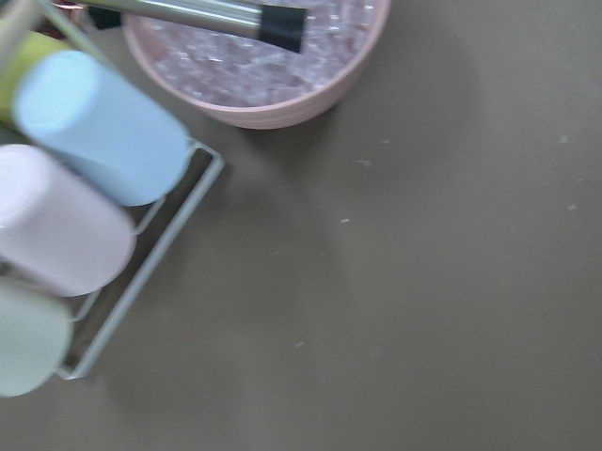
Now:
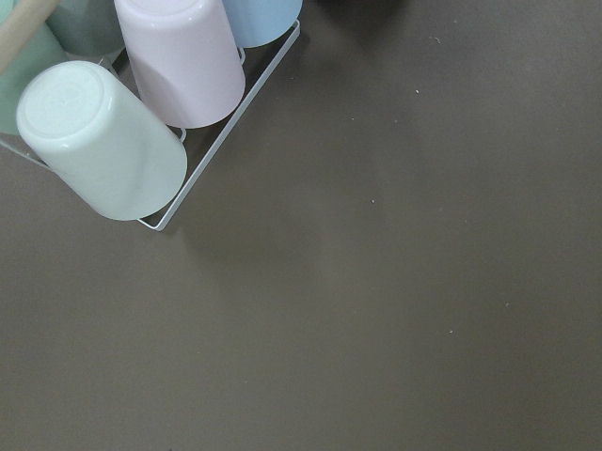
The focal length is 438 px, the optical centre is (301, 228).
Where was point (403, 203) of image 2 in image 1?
[329, 346]
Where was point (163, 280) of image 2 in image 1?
[80, 433]
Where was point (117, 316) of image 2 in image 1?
out of view
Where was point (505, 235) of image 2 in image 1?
[445, 383]
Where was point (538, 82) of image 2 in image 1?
[480, 202]
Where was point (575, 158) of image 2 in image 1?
[525, 289]
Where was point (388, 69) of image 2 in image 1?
[315, 198]
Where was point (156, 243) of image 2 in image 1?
[77, 393]
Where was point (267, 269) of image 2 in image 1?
[184, 422]
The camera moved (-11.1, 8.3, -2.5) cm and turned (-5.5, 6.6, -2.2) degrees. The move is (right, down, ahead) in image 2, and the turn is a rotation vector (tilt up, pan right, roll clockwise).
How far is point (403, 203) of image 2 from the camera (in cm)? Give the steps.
In image 1: (329, 346)
Lens distortion: small
With the camera's turn undone = (329, 346) rotated by (5.5, -6.6, 2.2) degrees = (275, 302)
Parallax in x = 275 - 403 = -128 px
Pixels from centre = 275 - 301 = -26 px
Depth = (focal length * move right - pixels from centre * move ahead) / parallax = (438 * (-11.1) - (-26) * (-2.5)) / (-128) = (-4861.8 - 65) / (-128) = -4926.8 / (-128) = 38.5 cm
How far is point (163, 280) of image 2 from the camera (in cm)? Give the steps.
In image 1: (80, 433)
Lens distortion: small
With the camera's turn undone = (80, 433) rotated by (5.5, -6.6, 2.2) degrees = (16, 386)
Parallax in x = 16 - 163 = -147 px
Pixels from centre = 16 - 301 = -285 px
Depth = (focal length * move right - pixels from centre * move ahead) / parallax = (438 * (-11.1) - (-285) * (-2.5)) / (-147) = (-4861.8 - 712.5) / (-147) = -5574.3 / (-147) = 37.9 cm
